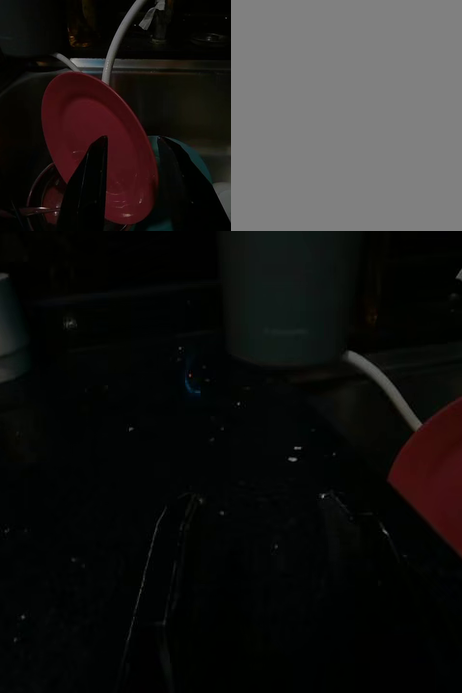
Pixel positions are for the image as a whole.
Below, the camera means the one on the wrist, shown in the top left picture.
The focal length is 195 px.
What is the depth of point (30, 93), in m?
0.348
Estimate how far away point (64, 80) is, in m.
0.240
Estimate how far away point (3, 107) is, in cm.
30.2
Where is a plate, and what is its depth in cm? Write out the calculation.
Pixel: (88, 125)
Opposite edges: (59, 75), (139, 221)
Size in pixels = √((139 - 59)² + (221 - 75)²) = 166 px
Physical size ≈ 19.5 cm
Distance from the camera = focal length · physical size / size in pixels = 195 · 19.5 / 166 = 22.9 cm
